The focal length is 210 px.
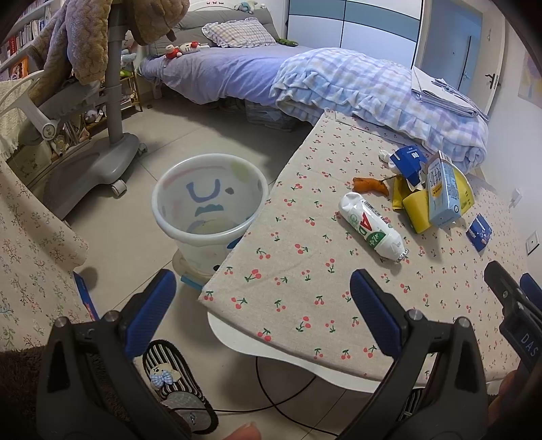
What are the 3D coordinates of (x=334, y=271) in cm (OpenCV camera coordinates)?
(8.3, 6.8, 22.5)

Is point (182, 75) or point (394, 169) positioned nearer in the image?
point (394, 169)

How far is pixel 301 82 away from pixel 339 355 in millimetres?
647

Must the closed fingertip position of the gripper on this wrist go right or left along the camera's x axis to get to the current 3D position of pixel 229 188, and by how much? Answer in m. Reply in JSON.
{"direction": "left", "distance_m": 0.069}

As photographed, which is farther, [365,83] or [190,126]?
[190,126]

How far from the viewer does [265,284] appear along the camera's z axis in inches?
8.40

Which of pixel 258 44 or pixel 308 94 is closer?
pixel 308 94

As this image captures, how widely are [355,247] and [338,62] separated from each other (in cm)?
56.6

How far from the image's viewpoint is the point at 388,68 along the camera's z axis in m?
0.439

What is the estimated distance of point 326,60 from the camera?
1.602 feet

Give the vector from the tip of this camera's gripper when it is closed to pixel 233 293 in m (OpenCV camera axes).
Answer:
(-0.030, 0.048, 0.072)

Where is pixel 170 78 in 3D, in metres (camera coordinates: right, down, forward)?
(-0.584, -0.850, 1.019)

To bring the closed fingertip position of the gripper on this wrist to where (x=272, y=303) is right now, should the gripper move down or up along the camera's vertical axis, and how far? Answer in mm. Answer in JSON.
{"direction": "down", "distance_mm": 57}

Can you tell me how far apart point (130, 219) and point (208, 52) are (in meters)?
1.024

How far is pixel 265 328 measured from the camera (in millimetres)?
180

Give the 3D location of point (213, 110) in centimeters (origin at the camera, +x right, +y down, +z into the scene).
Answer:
(-32.3, -66.9, 121.7)

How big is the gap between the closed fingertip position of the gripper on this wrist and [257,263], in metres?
0.102

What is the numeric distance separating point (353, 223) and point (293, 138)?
2.771ft

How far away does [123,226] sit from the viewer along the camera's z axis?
61.4cm

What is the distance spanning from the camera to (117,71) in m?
0.560

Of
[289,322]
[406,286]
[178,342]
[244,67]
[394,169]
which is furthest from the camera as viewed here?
[244,67]

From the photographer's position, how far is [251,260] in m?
0.232

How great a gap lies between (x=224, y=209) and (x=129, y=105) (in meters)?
1.428

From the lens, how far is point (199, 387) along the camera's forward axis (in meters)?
0.333

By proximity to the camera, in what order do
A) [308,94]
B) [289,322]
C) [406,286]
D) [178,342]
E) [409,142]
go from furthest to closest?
[308,94] → [409,142] → [178,342] → [406,286] → [289,322]

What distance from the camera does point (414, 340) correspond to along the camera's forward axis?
1.92 inches

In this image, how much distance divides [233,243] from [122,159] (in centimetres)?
76.0
